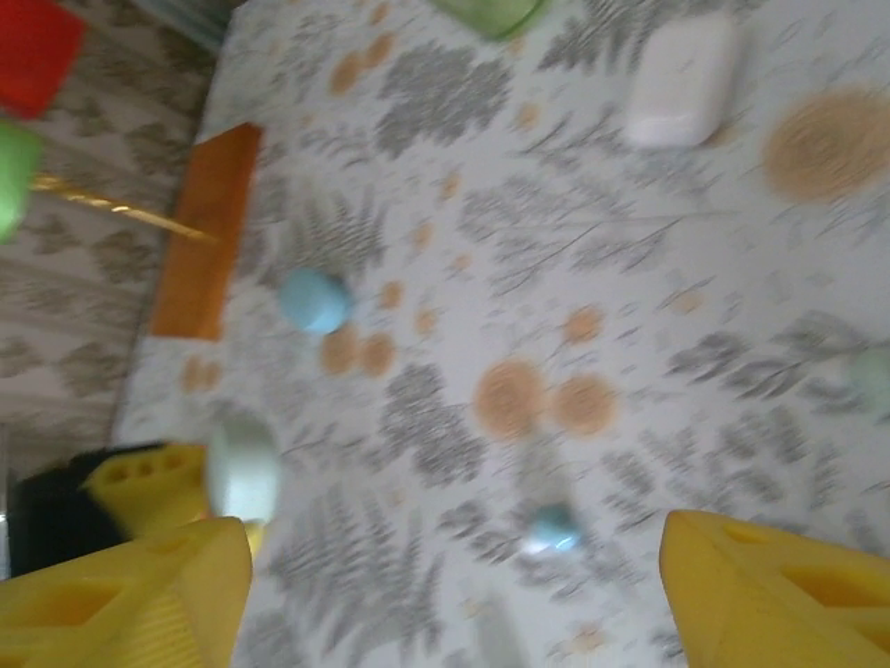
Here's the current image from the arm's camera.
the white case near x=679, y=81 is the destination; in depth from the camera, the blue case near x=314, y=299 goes closer
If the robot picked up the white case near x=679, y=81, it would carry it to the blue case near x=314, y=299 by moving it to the left in the frame.
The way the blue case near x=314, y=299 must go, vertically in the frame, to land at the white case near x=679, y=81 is up.
